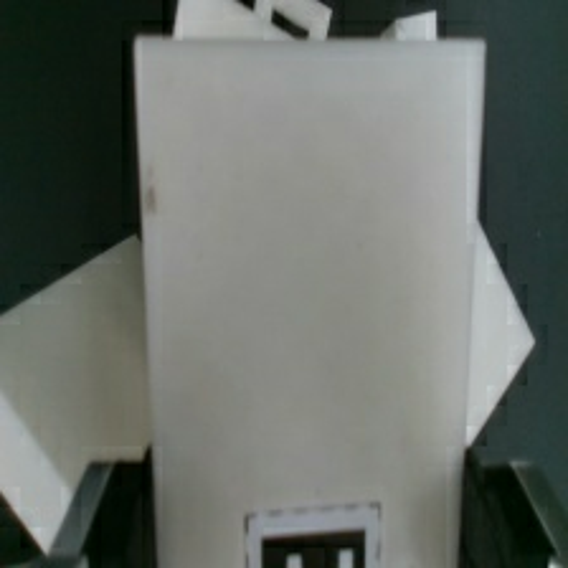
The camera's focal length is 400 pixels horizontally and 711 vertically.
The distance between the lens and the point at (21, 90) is 22.8 cm.
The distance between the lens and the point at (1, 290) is 23.9 cm.
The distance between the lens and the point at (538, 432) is 25.7 cm.
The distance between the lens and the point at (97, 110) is 22.9 cm.
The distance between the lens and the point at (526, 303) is 24.8 cm.
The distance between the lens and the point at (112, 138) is 23.1 cm.
